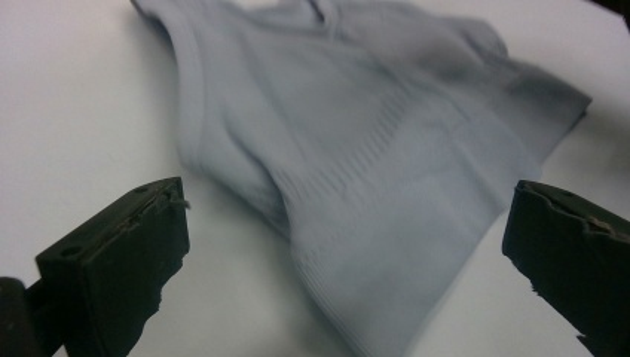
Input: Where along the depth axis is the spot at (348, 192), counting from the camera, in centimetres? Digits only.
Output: 16.7
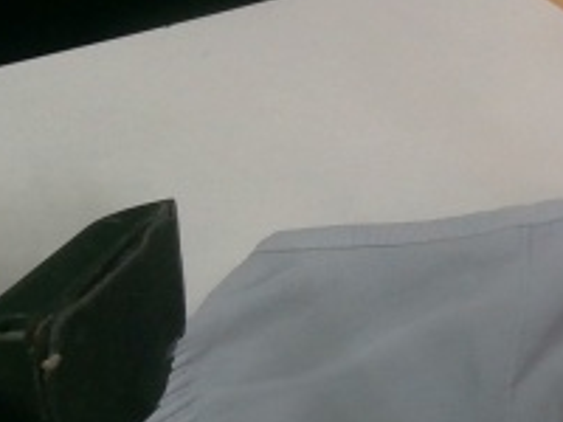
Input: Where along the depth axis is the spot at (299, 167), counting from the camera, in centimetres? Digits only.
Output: 31.7
